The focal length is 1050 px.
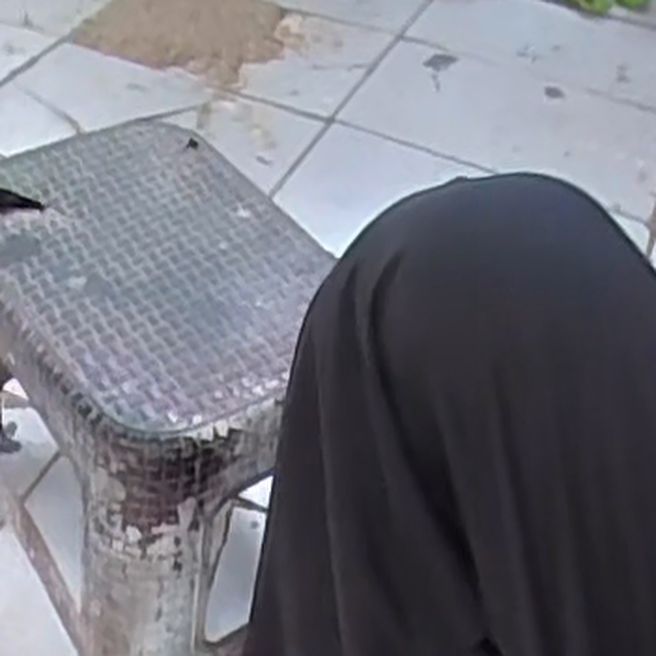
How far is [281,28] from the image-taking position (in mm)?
1469

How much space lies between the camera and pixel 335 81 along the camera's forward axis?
4.509 feet

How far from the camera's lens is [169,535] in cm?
58.5

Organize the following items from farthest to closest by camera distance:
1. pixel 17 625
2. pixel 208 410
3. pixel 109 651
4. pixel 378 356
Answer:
pixel 17 625
pixel 109 651
pixel 208 410
pixel 378 356

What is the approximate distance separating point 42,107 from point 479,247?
3.116 feet

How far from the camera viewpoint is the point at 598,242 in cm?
38.5

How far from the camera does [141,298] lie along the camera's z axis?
2.029 feet

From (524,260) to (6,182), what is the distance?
421 millimetres

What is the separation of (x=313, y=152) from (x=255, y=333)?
0.672 meters

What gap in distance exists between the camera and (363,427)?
38.0 cm

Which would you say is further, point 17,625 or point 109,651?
point 17,625

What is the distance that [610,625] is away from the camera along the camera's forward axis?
0.361 metres

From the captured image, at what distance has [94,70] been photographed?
4.291 ft

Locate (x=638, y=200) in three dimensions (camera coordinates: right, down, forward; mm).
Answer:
(370, -153, 1287)

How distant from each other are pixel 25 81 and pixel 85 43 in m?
0.142

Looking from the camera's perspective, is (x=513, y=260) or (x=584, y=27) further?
(x=584, y=27)

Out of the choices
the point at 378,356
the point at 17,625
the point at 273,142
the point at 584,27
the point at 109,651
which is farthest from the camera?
the point at 584,27

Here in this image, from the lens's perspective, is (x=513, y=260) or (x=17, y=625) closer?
(x=513, y=260)

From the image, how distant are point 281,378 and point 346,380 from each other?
219 mm

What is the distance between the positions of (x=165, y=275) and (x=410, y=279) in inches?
12.25

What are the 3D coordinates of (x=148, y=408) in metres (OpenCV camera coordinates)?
(-0.097, 0.043, 0.563)

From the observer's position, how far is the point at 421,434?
365 mm

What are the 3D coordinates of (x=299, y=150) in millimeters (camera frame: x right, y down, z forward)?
(-34, -213, 1253)
